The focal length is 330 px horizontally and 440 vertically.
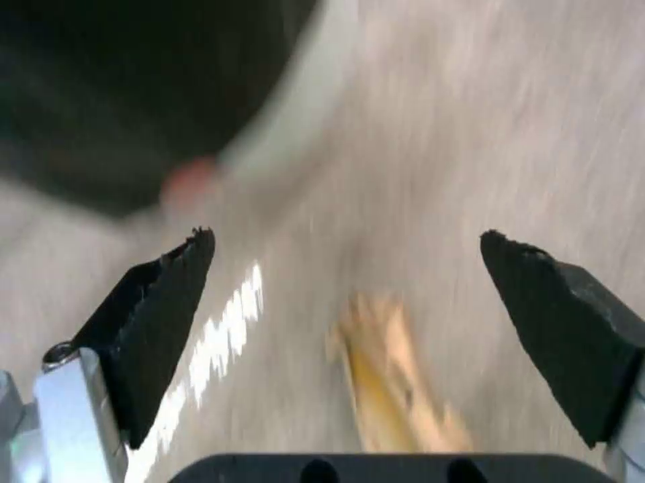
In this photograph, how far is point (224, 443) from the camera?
321 millimetres

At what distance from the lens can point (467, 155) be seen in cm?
39.1

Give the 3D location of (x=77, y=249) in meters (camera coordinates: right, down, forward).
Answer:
(-0.341, 0.007, 0.450)

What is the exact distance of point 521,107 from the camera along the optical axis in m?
0.403

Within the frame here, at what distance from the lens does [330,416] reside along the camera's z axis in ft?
1.024

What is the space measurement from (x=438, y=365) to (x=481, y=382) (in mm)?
38

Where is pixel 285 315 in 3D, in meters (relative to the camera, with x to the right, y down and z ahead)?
(-0.042, 0.060, 0.358)

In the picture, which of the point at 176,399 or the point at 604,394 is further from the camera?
the point at 176,399

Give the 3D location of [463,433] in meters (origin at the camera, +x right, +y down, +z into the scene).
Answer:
(0.123, 0.126, 0.286)

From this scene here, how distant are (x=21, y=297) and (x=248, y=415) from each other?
0.357 meters

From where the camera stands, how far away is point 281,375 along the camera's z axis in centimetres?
33.5

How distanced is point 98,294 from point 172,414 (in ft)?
0.566

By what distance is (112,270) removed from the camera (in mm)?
425

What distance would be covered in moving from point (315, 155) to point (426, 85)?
16.8 centimetres

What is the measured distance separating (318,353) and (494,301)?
17.9 centimetres

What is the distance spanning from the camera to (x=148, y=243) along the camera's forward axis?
0.430 metres

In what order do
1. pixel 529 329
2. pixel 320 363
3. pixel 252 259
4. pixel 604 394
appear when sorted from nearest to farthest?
pixel 604 394 < pixel 529 329 < pixel 320 363 < pixel 252 259

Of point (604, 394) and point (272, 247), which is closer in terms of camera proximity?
point (604, 394)

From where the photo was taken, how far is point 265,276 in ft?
1.246

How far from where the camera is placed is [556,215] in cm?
34.5

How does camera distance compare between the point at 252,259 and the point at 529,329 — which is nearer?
the point at 529,329

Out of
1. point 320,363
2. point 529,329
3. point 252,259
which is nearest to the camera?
point 529,329

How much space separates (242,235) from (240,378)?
132 millimetres
